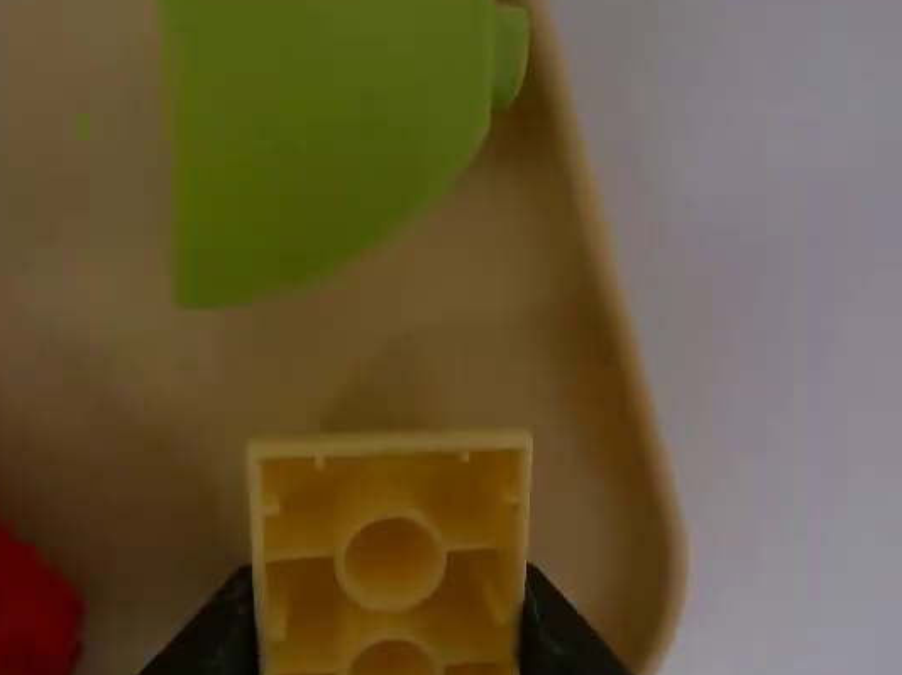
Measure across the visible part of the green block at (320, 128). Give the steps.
Real size: about 2.9 cm
Opposite edges: (171, 128), (488, 128)
Apparent size = 488 - 171 = 317 px
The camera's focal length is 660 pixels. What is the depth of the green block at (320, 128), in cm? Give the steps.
Distance = focal length * real size / apparent size = 660 * 2.9 / 317 = 6.0 cm
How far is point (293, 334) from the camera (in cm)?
9.4
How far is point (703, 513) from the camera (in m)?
0.115
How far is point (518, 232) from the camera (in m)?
0.095
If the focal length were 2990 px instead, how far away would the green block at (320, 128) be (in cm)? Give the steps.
Distance = focal length * real size / apparent size = 2990 * 2.9 / 317 = 27.4 cm
